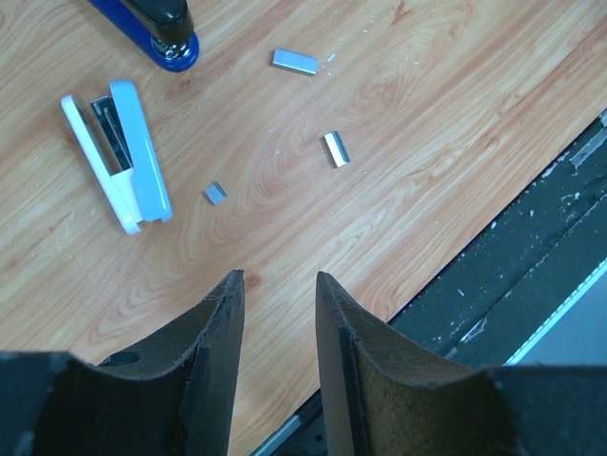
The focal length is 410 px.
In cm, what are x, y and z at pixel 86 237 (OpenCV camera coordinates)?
(-16.6, 0.8, 30.5)

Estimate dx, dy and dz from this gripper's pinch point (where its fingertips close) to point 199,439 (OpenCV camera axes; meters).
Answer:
(-0.008, 0.016, -0.082)

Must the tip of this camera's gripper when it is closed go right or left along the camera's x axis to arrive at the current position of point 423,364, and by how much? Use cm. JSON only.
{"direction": "right", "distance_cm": 3.0}

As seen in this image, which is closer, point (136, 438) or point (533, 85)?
point (136, 438)

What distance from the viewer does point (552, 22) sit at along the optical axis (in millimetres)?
400

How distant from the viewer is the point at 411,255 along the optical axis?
0.381 metres

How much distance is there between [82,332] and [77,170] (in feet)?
0.412

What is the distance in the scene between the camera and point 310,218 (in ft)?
1.154

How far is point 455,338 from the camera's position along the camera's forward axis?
15.59 inches

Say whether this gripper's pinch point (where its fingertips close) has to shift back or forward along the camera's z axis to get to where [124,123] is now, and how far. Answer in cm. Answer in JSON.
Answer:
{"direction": "forward", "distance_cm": 13.0}

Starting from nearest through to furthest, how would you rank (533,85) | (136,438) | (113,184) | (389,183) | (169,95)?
(136,438) → (113,184) → (169,95) → (389,183) → (533,85)

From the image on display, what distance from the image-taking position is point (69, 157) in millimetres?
296

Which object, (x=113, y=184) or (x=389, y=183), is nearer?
(x=113, y=184)

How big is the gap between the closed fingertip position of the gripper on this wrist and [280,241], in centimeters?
19.8

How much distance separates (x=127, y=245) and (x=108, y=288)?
3.7cm

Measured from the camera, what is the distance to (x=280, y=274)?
0.349 metres

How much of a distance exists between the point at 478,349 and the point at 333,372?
1.166 ft

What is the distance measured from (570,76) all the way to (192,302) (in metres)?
0.415

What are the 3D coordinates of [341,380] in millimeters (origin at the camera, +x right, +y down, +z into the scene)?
(8, 30, 82)

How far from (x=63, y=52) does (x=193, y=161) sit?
12.1 cm

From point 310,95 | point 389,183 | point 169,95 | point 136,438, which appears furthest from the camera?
point 389,183

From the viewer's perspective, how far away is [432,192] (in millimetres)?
381

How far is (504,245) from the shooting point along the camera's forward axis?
404mm

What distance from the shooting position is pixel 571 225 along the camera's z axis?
42.1 cm

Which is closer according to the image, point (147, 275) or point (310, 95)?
point (147, 275)

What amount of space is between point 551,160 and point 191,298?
14.42 inches

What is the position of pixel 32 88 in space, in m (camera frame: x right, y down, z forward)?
(-0.197, -0.101, 0.286)
